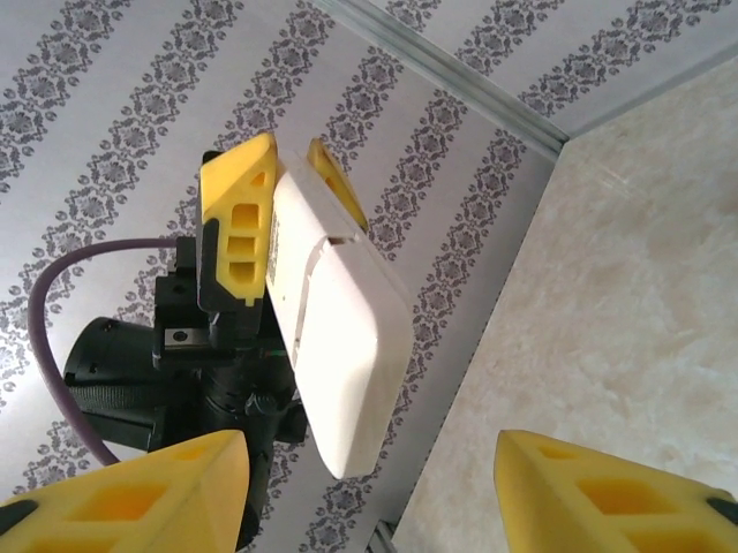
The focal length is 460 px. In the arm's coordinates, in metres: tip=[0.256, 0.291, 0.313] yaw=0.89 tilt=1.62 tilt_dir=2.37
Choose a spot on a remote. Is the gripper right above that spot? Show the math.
Remote: at (334, 334)
Spot straight below the gripper: right of the picture
Offset right in the picture ≈ 0.009 m (as if seen from straight overhead; perspective puts the point's pixel left of the landing spot)
Offset up in the picture ≈ 0.024 m
Picture right, in the arm's axes = (cos(yaw), sin(yaw)) = (cos(0.89), sin(0.89)) = (0.629, 0.777)
Picture up, in the arm's axes = (-sin(yaw), cos(yaw)) = (-0.777, 0.629)
Move = offset right × picture right + offset up × picture up = 0.009 × (0.629, 0.777) + 0.024 × (-0.777, 0.629) = (-0.013, 0.022) m
Target = tip + move = (0.256, 0.291) + (-0.013, 0.022) = (0.243, 0.313) m
Length of the move = √((-0.013)² + 0.022²) = 0.026 m
Lined up (within 0.02 m)? 0.026 ≥ 0.02, so no
